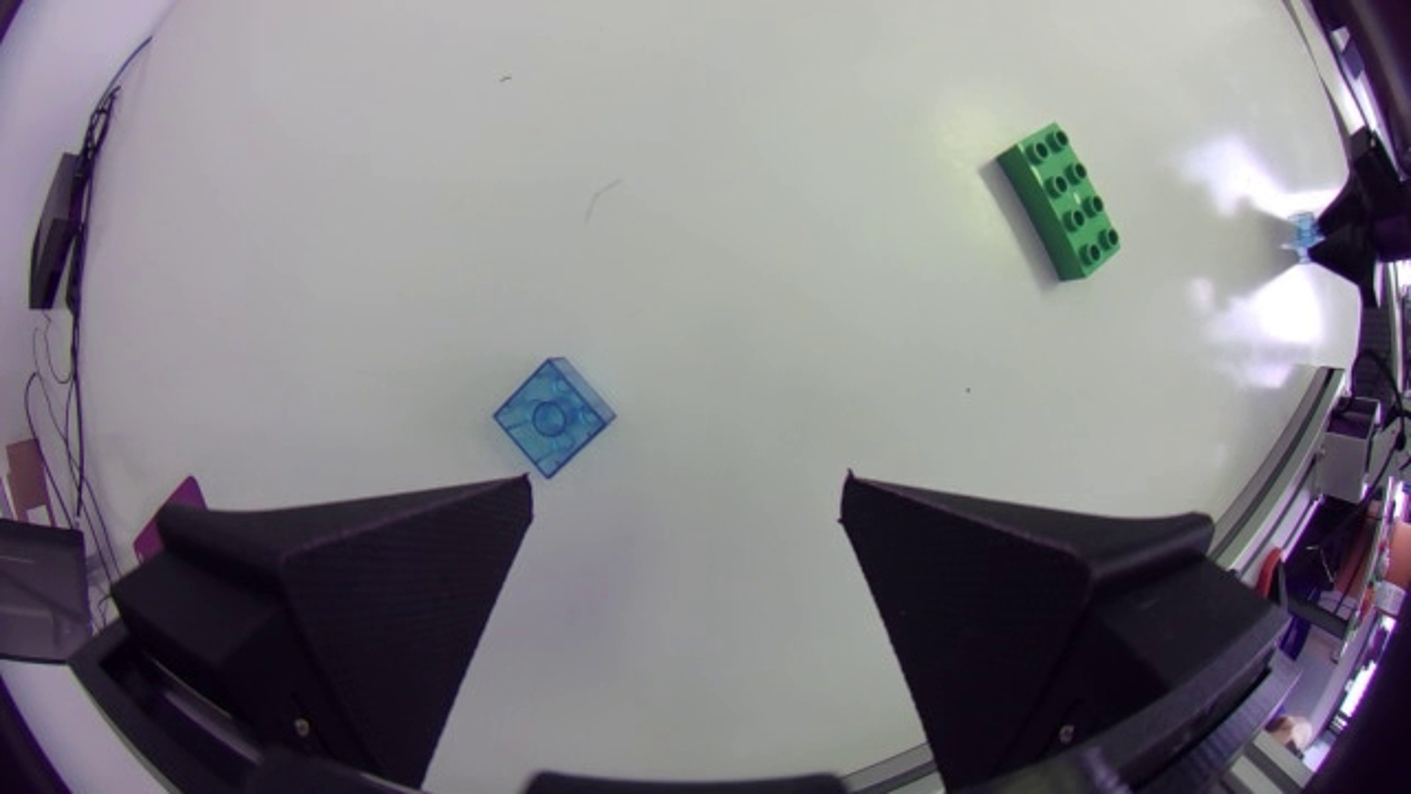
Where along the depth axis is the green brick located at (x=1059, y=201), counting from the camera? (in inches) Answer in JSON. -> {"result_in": 6.1}
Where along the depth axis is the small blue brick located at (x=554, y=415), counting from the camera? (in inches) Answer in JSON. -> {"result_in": 6.7}
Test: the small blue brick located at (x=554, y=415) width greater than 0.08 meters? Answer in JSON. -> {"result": false}
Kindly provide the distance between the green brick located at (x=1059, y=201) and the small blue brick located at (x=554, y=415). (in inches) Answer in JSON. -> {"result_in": 8.6}
